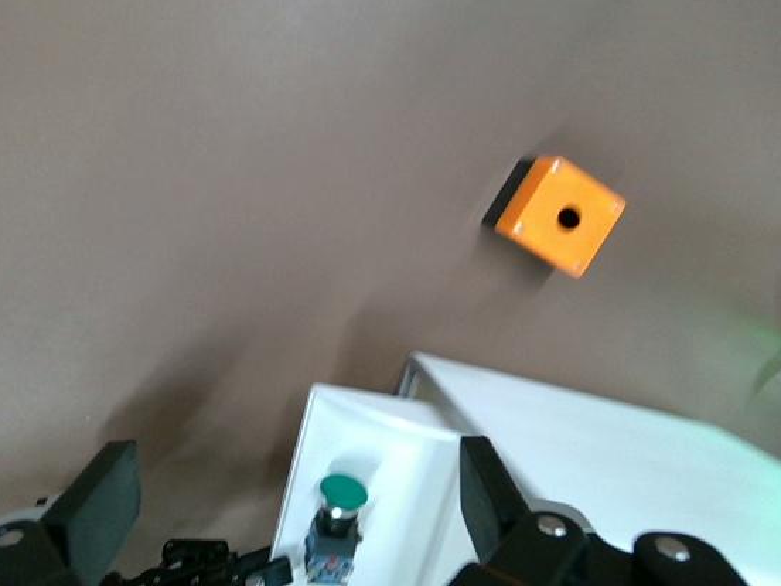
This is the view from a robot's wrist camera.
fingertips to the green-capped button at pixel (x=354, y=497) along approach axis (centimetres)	22.5
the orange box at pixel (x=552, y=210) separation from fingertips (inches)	13.9
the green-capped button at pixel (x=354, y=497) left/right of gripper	right
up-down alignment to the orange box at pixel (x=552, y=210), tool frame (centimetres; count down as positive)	-5.8
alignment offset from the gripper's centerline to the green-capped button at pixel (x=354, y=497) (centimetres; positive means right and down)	(2.8, 15.2)
